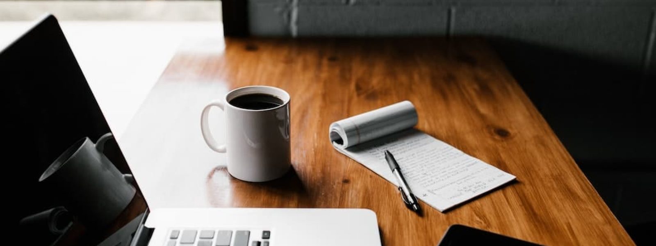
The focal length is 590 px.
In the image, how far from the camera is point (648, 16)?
61.7 inches

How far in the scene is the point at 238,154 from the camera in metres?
0.82

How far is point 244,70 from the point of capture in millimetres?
1281

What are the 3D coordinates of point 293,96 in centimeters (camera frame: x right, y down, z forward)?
(-7, -5, 114)

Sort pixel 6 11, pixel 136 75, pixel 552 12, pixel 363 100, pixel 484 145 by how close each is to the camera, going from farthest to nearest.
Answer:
pixel 6 11
pixel 136 75
pixel 552 12
pixel 363 100
pixel 484 145

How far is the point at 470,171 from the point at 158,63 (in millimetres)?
1512

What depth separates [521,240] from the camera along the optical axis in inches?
24.9

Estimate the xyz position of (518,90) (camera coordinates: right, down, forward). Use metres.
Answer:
(0.39, -0.07, 1.19)

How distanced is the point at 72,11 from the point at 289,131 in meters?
4.06

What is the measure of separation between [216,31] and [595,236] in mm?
1553

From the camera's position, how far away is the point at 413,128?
101 centimetres

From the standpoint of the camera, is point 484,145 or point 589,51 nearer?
point 484,145

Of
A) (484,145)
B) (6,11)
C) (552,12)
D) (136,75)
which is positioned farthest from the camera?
(6,11)

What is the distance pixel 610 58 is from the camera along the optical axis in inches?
64.2

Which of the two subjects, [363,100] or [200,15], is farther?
[200,15]

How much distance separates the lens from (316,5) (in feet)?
5.12

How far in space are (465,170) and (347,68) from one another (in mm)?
512

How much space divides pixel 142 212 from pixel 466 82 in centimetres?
76

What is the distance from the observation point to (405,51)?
56.7 inches

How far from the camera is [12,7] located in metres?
4.27

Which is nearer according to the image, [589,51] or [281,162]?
[281,162]

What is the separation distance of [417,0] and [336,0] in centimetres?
21

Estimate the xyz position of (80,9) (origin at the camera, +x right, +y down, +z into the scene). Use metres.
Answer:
(-1.84, -0.84, 4.38)
